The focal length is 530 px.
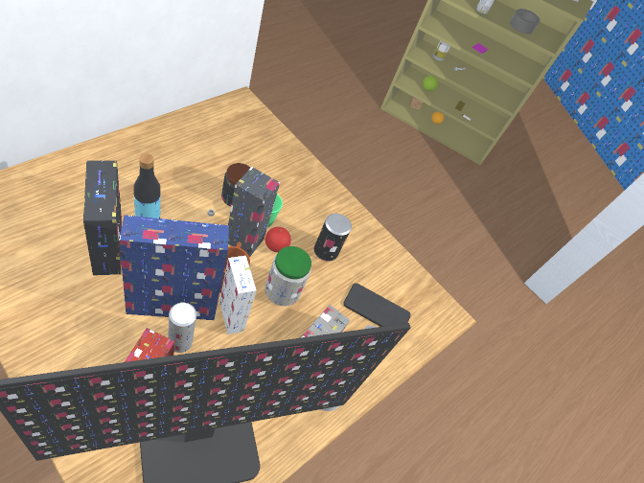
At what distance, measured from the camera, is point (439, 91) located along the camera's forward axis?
2777mm

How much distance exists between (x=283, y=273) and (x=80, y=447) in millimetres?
512

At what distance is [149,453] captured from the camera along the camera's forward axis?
976 millimetres

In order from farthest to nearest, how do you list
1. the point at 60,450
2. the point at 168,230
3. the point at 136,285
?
the point at 136,285 → the point at 168,230 → the point at 60,450

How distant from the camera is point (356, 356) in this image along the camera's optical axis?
0.81m

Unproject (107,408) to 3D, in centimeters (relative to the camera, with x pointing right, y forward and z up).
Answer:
(-30.2, 72.5, -23.6)

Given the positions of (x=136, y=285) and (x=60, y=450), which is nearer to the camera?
(x=60, y=450)

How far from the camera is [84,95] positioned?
1.27 meters

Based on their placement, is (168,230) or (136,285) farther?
(136,285)

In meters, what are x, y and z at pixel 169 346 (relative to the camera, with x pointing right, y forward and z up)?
(-0.304, 1.034, -0.209)

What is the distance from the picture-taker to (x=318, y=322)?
116.5 cm

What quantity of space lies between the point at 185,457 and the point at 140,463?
8.4 centimetres

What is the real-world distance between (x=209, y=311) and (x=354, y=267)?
0.41 meters

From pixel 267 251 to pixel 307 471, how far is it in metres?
0.80

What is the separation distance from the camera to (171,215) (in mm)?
1315

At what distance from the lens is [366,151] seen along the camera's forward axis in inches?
103.82

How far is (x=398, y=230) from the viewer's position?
238.5 centimetres

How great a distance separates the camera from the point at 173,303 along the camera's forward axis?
1.10 m

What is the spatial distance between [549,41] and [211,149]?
1645 mm

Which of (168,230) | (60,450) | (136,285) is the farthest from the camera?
(136,285)

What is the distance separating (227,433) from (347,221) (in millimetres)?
555

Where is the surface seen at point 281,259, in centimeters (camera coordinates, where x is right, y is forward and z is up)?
(-9.0, 115.8, -3.9)
